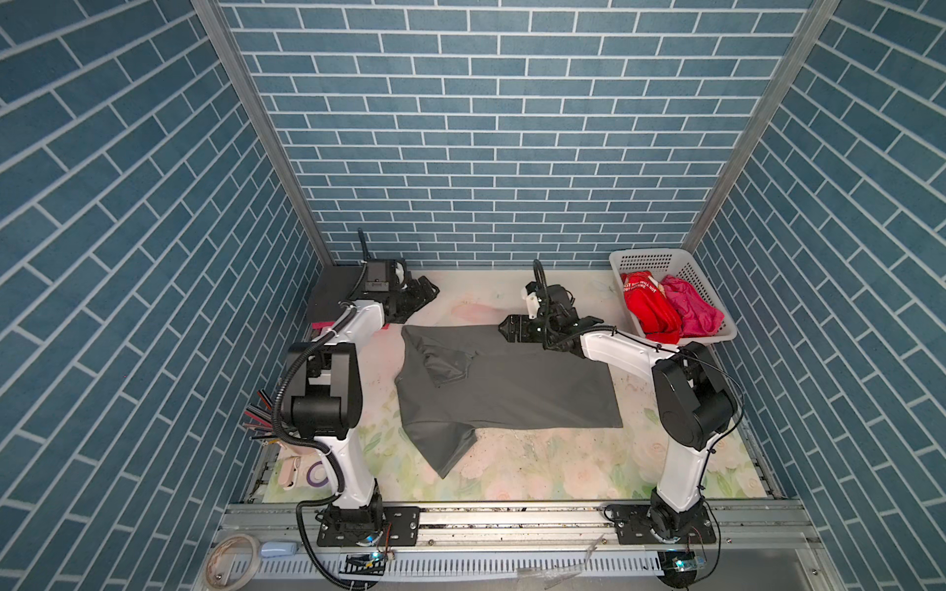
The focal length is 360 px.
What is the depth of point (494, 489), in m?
0.80
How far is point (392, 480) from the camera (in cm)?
81.6
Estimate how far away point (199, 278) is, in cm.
69.7
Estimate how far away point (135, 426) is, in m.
0.57
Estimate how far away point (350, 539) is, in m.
0.69
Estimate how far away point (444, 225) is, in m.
1.14
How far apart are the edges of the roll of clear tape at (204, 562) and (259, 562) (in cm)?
10.5
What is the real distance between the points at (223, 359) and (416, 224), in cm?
61.5
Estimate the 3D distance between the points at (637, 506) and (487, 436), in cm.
35.6
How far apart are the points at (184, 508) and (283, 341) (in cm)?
42.5
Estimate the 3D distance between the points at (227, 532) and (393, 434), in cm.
37.0
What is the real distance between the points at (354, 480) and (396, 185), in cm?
75.8
